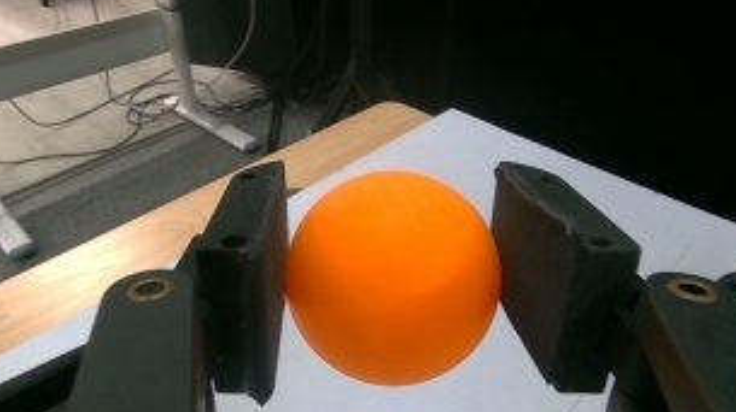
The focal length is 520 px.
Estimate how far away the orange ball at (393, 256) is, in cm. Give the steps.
Physical size ≈ 4.4 cm
Edge pixels: (393, 172), (393, 384)
Size in pixels = 384 - 172 = 212 px
Distance from the camera = focal length × physical size / size in pixels = 520 × 4.4 / 212 = 10.8 cm
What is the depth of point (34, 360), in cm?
35.3
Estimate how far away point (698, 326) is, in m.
0.068
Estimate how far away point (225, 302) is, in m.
0.083
